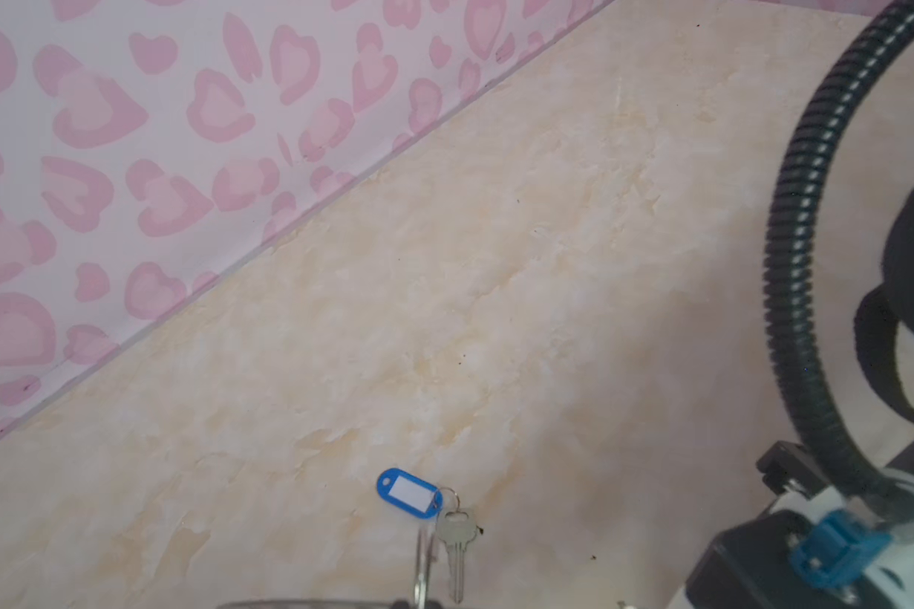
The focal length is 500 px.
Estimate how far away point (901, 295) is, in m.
0.126
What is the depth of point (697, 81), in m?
0.546
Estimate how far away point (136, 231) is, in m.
0.475
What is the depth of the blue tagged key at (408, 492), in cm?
35.3
